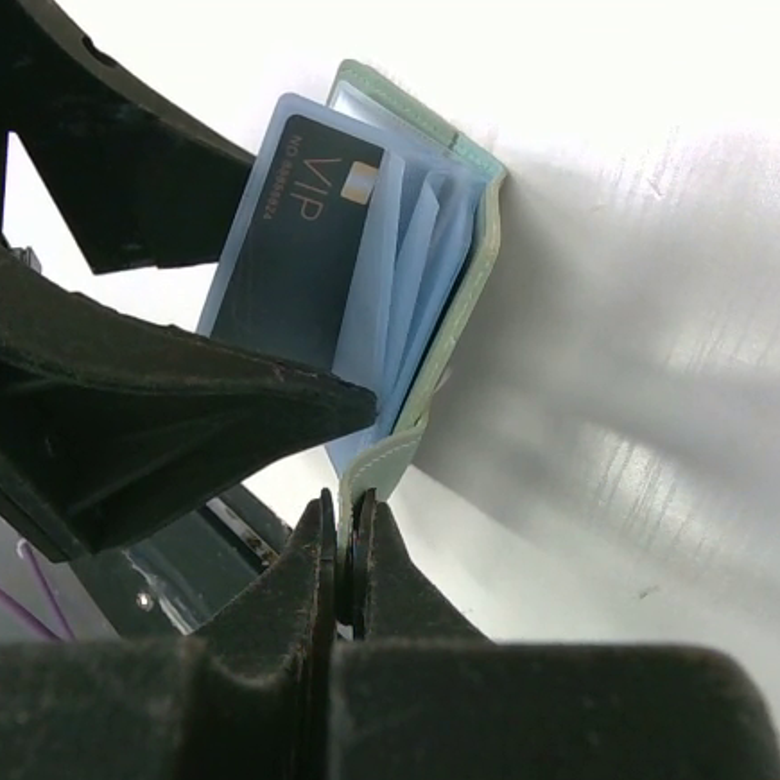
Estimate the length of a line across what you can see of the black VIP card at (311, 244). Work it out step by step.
Actual size ≈ 3.2 cm
Edge pixels: (251, 224), (356, 259)
Size in pixels = √((356 - 251)² + (259 - 224)²) = 111 px
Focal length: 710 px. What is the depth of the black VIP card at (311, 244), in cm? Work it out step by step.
Depth = focal length · actual size / size in pixels = 710 · 3.2 / 111 = 20.5 cm
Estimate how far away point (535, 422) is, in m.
0.208
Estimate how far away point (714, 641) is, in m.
0.177
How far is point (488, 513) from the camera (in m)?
0.224
